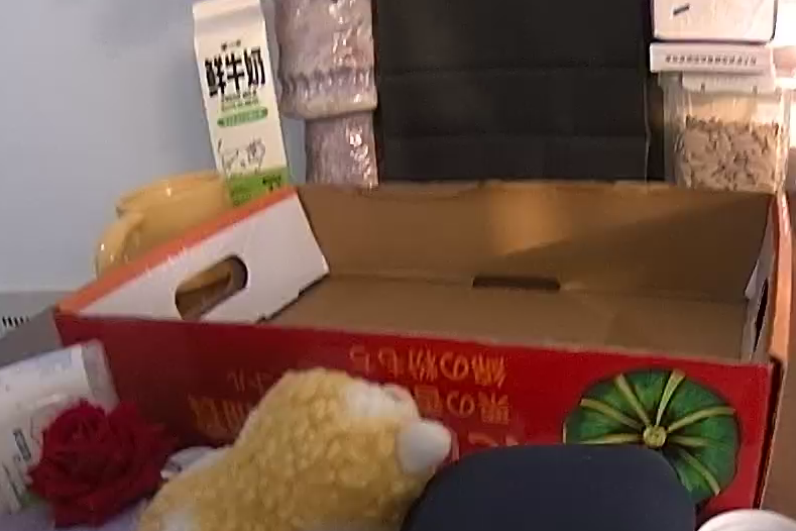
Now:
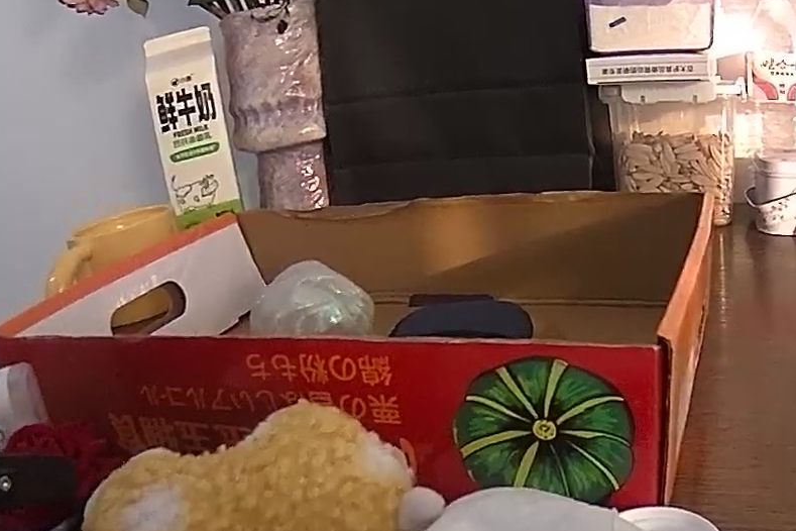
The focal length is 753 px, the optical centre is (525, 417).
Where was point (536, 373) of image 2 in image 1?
[652, 382]
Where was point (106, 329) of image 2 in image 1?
[172, 307]
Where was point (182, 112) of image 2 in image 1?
[230, 77]
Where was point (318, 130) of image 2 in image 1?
[369, 100]
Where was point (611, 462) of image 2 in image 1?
[716, 469]
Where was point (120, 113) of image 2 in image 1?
[164, 76]
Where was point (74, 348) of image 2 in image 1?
[147, 329]
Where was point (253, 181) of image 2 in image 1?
[300, 148]
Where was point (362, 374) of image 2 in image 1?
[475, 373]
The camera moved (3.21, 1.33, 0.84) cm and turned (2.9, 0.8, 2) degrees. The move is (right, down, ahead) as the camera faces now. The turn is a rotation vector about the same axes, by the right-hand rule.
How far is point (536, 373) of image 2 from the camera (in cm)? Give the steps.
In image 1: (652, 382)
Lens distortion: small
Without the rotation = (652, 382) rotated by (-2.9, -0.8, -2) degrees = (640, 416)
Parallax in x = 640 − 536 = 104 px
Pixels from centre = 640 − 525 = 115 px
Depth = (focal length × move right − pixels from centre × move ahead) ÷ parallax = (753 × 3.21 − 115 × 0.84) ÷ 104 = (2417.13 − 96.6) ÷ 104 = 2320.53 ÷ 104 = 22.3 cm
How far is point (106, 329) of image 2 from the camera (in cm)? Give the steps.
In image 1: (172, 307)
Lens distortion: too large to triangulate
Estimated depth ≈ 37.7 cm
